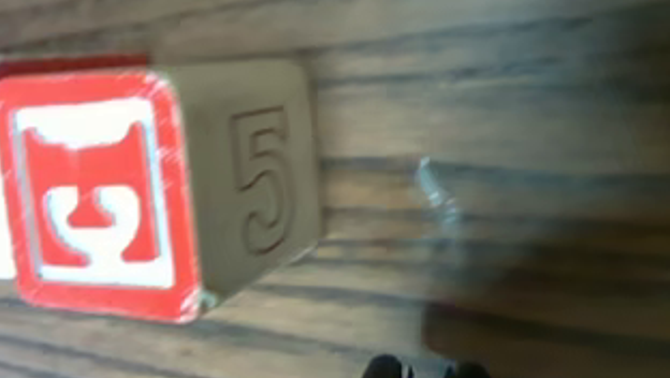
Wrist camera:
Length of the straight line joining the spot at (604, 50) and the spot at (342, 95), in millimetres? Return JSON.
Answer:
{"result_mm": 39}
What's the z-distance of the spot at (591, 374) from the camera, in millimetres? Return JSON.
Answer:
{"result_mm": 97}
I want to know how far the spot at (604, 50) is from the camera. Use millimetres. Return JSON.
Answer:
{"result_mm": 86}
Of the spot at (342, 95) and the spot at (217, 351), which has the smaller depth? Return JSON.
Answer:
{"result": "spot at (342, 95)"}
